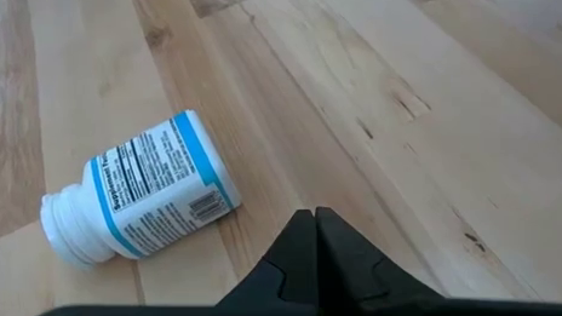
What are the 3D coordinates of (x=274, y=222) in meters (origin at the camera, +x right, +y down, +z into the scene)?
(-0.003, 0.032, 0.193)

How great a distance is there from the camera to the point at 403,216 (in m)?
0.184

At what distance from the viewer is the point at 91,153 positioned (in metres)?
0.241

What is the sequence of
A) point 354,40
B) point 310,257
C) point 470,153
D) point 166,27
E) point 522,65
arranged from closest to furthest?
point 310,257 < point 470,153 < point 522,65 < point 354,40 < point 166,27

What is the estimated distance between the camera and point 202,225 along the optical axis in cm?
18.9

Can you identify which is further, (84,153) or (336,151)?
(84,153)

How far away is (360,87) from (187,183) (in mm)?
120

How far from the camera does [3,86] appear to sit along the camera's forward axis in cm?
29.7

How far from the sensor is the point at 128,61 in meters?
0.287

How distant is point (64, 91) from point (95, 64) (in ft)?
0.099

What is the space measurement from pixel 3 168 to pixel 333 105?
0.213m

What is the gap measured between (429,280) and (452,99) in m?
0.103

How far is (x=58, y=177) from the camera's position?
234 mm

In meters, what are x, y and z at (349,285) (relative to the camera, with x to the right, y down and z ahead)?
(0.011, 0.021, 0.066)

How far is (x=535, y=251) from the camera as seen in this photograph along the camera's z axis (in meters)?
0.165

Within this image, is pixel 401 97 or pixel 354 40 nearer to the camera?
pixel 401 97

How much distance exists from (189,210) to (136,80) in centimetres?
13.8

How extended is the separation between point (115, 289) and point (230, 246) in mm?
59

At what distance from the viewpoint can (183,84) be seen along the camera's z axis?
0.262 m

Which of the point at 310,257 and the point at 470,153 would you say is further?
the point at 470,153

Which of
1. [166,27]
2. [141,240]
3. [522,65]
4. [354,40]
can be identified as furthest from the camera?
[166,27]

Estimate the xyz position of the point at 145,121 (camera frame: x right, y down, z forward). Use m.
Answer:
(-0.086, -0.023, 0.248)

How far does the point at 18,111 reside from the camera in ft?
0.907
